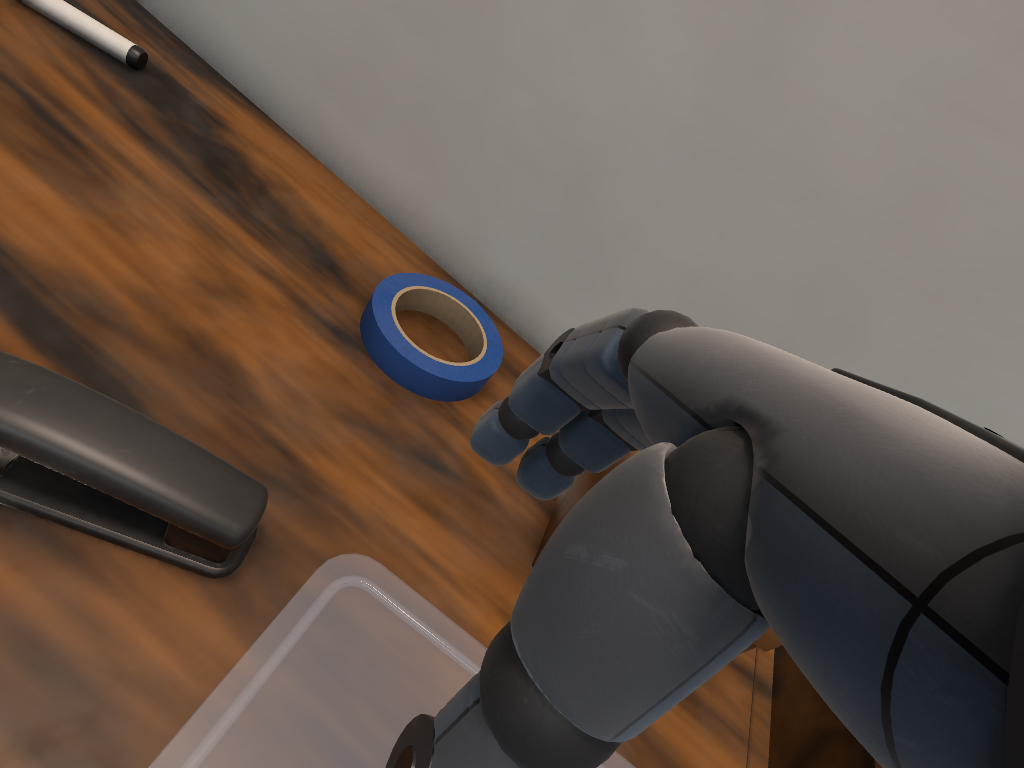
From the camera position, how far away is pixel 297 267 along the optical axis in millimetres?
441

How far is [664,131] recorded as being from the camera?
417 mm

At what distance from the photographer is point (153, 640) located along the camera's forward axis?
25.0cm

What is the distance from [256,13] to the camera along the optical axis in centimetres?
50.6

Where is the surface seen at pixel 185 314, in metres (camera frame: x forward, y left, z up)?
(0.361, 0.204, 0.043)

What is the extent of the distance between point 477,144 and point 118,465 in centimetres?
36.1

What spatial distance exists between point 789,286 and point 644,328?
368 mm

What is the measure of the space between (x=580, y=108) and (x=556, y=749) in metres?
0.440

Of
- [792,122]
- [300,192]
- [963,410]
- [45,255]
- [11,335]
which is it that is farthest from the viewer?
[300,192]

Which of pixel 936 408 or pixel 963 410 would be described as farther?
pixel 963 410

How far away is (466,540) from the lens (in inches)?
14.53

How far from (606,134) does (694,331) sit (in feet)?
1.246

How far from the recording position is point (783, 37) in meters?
0.365

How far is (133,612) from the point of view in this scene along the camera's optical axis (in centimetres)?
25.3

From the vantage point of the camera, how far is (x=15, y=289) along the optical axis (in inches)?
12.34

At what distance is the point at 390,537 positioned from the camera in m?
0.342

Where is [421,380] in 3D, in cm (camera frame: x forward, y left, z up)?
(41.5, 6.5, 0.3)

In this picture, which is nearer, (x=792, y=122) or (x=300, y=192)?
(x=792, y=122)

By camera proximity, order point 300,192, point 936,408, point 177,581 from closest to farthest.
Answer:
1. point 936,408
2. point 177,581
3. point 300,192

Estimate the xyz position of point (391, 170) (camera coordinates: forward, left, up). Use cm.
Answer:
(52.3, 10.9, 19.3)

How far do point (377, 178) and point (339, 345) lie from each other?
200 millimetres

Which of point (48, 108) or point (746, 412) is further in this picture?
point (48, 108)

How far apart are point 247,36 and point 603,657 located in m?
0.619
